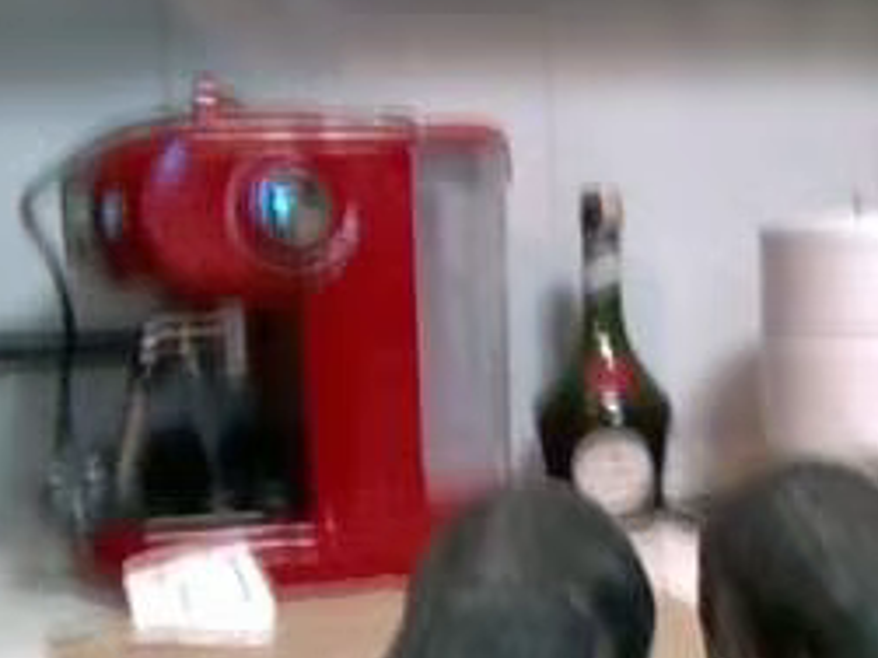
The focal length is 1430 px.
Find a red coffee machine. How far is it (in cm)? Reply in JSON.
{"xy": [313, 407], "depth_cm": 75.9}
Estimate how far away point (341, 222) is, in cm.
74.2
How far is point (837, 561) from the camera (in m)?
0.08
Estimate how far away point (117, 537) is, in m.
0.76
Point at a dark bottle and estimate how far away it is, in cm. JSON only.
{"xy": [599, 421], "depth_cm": 90.2}
